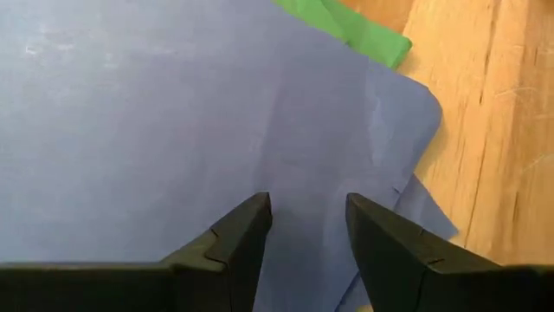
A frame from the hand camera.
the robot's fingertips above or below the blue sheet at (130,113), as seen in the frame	below
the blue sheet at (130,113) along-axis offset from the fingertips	2.9 cm
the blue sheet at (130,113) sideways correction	7.8 cm to the left
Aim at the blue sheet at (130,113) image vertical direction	up
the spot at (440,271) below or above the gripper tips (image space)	below
